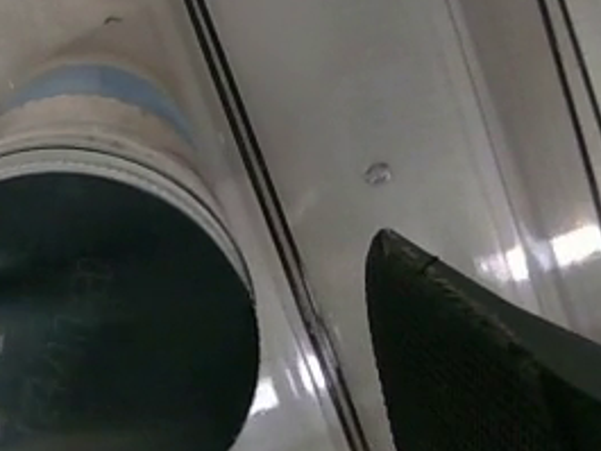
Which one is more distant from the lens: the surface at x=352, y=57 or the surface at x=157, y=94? surface at x=352, y=57
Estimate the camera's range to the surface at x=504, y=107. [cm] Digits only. 29.1
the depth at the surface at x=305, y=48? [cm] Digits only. 27.2
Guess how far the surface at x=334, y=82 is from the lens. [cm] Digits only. 27.7
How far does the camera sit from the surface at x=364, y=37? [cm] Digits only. 27.5
